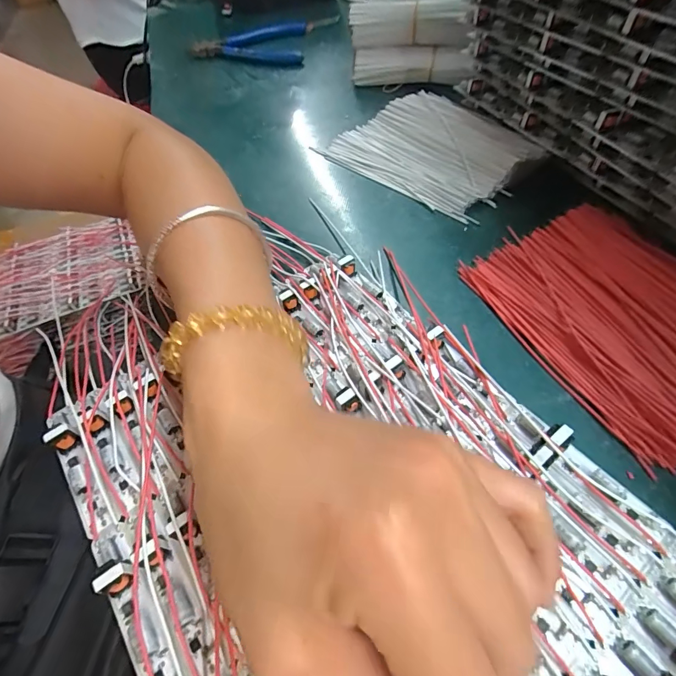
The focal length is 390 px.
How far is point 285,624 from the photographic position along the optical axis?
0.292ft

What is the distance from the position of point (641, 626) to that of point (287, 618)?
0.140m

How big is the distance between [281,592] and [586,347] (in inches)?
7.67

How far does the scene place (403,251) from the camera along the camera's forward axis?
0.276m

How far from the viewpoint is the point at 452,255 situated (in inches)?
10.29

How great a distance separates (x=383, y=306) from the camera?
23.4 centimetres

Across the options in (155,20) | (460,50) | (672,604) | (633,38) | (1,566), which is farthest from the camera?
(155,20)

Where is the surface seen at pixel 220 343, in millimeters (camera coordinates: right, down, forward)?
(-44, 2, 148)

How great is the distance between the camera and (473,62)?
342mm

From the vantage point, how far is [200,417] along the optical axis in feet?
0.424

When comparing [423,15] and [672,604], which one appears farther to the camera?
[423,15]

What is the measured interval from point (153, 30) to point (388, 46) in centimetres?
88.9

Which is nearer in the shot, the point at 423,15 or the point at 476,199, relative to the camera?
the point at 476,199

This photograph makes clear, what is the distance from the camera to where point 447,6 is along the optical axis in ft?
1.141

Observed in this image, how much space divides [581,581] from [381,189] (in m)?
0.274

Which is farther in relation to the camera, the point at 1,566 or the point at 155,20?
the point at 155,20

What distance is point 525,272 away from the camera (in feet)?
0.782

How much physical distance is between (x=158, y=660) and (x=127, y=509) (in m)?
0.061

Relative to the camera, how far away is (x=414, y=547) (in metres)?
0.075

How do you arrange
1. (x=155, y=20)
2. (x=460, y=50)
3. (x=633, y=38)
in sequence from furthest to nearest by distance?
(x=155, y=20) > (x=460, y=50) > (x=633, y=38)

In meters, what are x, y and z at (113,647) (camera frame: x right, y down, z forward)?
(-0.150, 0.206, 0.263)

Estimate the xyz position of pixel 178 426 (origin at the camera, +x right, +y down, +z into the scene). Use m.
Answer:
(-0.080, 0.044, 0.196)

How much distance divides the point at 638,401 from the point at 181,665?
225 millimetres
